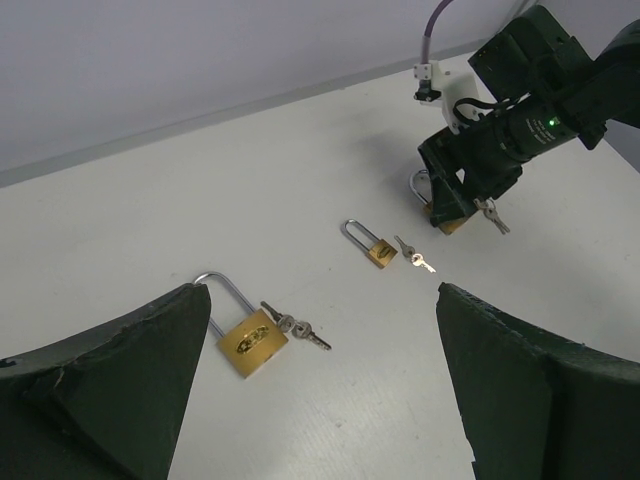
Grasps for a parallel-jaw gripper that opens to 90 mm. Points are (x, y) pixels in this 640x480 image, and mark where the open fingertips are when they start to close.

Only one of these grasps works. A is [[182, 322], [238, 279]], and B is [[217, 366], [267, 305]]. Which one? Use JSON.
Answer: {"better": "B", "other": "misses"}

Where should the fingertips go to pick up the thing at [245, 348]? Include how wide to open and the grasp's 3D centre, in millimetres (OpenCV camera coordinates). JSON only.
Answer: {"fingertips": [[219, 361], [278, 320]], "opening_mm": 72, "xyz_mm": [-71, 98, 398]}

